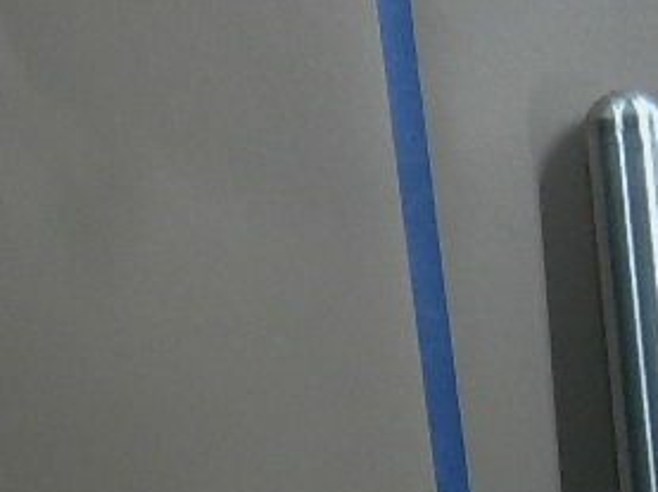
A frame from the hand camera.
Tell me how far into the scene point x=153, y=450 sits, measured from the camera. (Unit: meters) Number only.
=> 0.328
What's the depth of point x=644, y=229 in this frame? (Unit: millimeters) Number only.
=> 314
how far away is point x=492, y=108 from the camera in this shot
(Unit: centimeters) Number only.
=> 32.7
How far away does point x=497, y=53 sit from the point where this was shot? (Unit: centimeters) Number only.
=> 32.6
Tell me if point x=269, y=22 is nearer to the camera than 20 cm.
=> Nope.
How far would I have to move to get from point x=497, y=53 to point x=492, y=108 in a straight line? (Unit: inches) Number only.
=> 0.6
